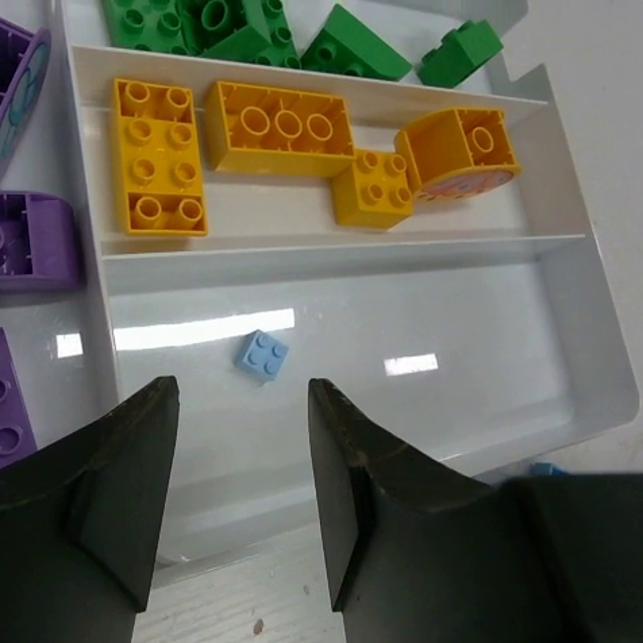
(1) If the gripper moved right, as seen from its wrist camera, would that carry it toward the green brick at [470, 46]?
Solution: Yes.
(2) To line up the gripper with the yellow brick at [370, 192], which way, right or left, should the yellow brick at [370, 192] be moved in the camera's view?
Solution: Left.
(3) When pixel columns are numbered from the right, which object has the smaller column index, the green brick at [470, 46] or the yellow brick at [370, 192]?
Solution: The green brick.
